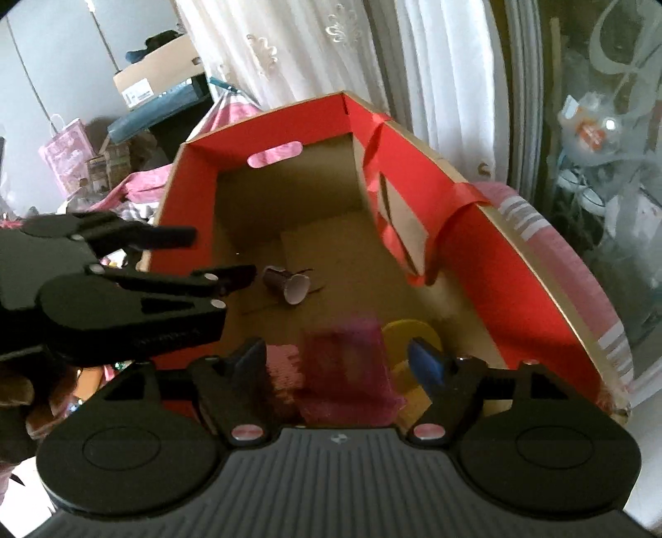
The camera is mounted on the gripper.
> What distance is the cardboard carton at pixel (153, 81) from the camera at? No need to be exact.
560 mm
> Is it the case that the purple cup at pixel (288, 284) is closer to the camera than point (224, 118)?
Yes
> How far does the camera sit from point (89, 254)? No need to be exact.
118 mm
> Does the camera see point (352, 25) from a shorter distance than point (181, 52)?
Yes
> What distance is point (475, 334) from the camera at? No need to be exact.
242 mm
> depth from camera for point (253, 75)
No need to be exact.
493 mm
